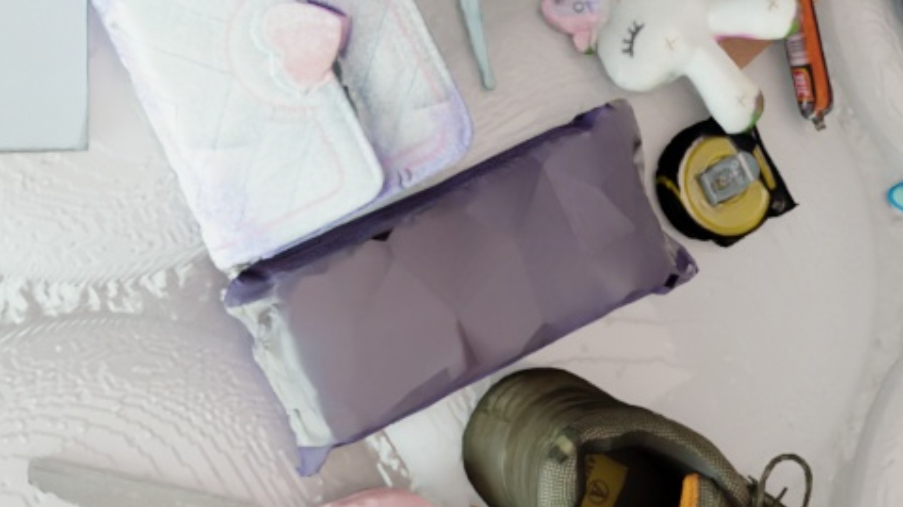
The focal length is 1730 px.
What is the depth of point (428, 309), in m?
0.754
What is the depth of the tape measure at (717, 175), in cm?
84.5
